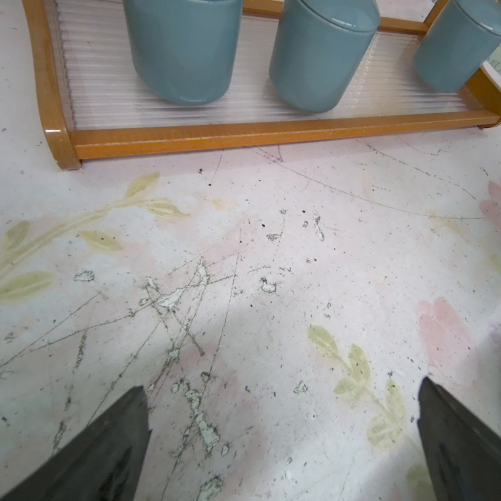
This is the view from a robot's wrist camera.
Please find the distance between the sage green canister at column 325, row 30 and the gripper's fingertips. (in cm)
approx. 22.3 centimeters
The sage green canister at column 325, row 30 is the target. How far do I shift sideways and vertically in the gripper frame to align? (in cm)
right by 2.9 centimeters and up by 12.5 centimeters
